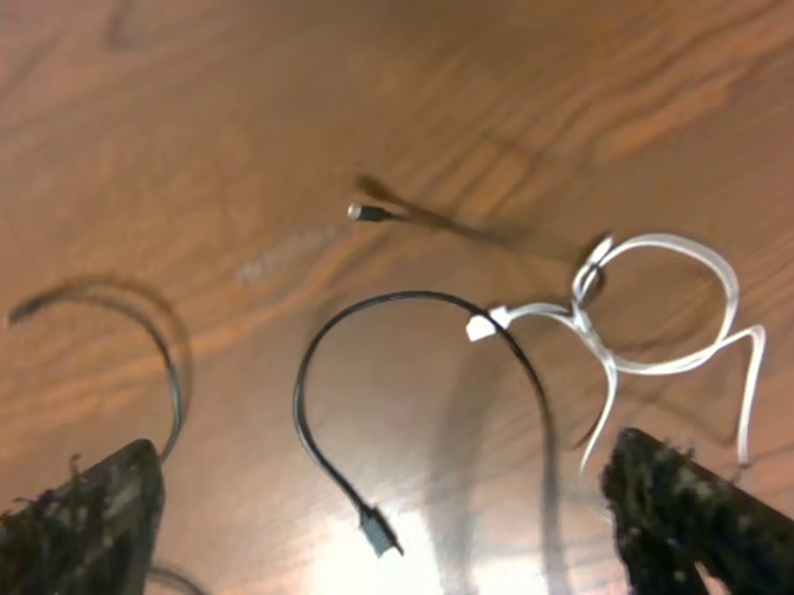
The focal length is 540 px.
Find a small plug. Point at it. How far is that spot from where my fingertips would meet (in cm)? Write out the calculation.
Where the fingertips would meet: at (371, 492), depth: about 9.5 cm
Small plug: at (374, 526), depth: about 38.7 cm
Ahead = object depth - fingertip depth = 38.7 - 9.5 = 29.2 cm
Right of the fingertips: about 0.2 cm
Down from the fingertips: about 13.2 cm
Straight-line distance = sqrt(ahead^2 + right^2 + down^2) = sqrt(29.2^2 + 0.2^2 + 13.2^2) = 32.0 cm
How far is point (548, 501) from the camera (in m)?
0.375
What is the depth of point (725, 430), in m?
0.363
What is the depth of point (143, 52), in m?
0.416
